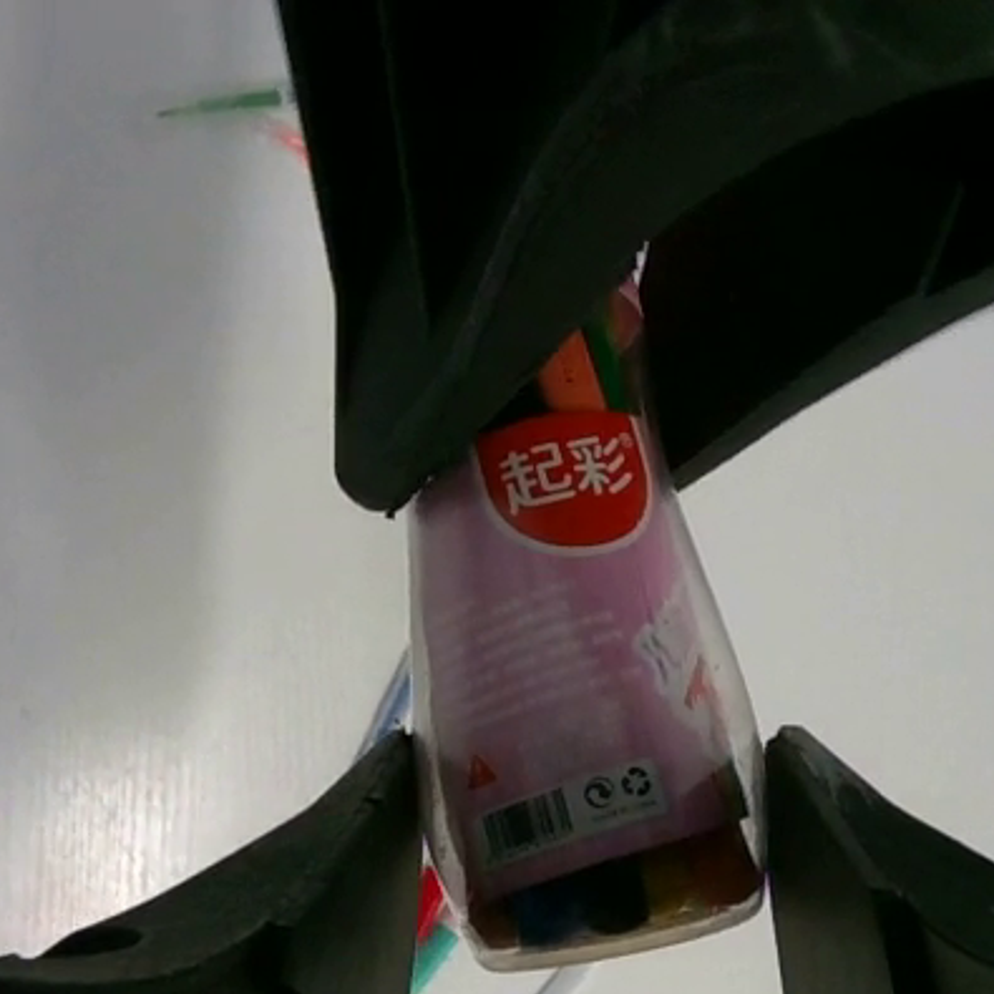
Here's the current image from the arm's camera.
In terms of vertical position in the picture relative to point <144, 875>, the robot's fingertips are further up.
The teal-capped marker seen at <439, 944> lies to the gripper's left.
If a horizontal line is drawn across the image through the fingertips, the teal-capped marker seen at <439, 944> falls below it.
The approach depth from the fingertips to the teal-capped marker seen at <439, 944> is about 3.3in.
